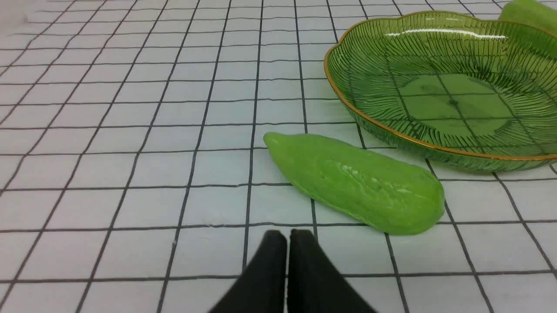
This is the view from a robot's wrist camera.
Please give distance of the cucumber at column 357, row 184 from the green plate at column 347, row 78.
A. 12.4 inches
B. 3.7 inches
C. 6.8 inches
C

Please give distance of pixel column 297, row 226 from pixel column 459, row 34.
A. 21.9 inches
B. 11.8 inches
B

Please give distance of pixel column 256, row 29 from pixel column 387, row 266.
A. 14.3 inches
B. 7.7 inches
A

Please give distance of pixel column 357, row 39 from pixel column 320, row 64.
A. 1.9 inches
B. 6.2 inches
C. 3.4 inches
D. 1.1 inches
A

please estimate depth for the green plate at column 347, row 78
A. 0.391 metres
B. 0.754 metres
A

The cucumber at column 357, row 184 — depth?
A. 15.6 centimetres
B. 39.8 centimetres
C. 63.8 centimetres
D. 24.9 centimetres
D

